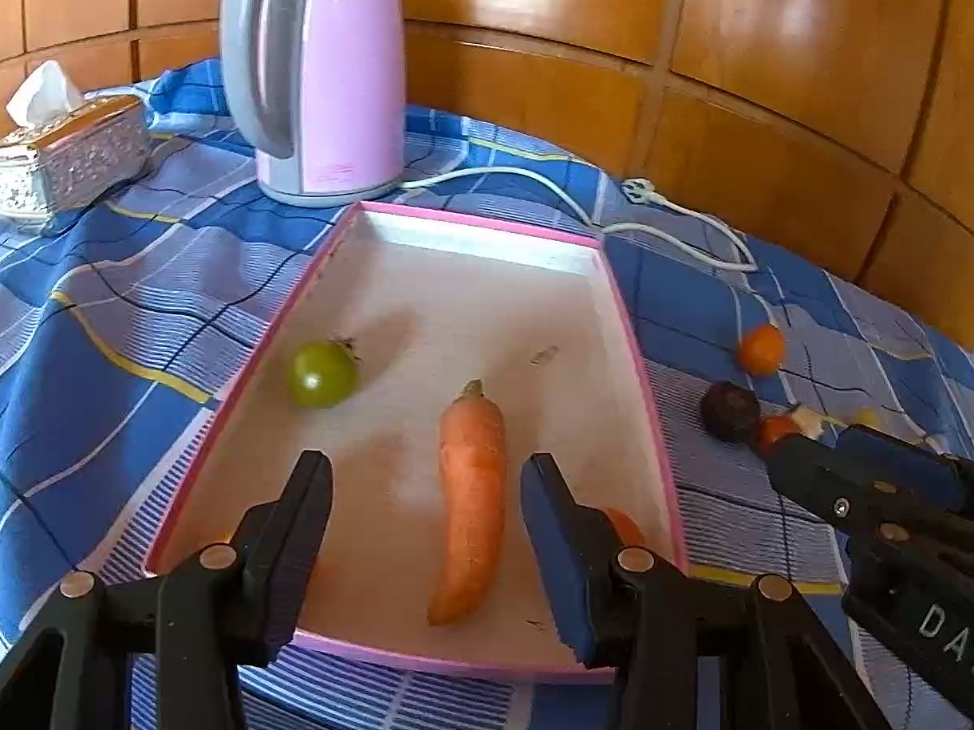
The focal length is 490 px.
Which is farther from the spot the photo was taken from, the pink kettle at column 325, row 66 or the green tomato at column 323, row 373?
The pink kettle
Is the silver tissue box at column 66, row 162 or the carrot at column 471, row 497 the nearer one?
The carrot
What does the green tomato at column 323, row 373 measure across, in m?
0.033 meters
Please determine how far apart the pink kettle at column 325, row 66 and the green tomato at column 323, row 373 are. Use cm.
25.8 centimeters
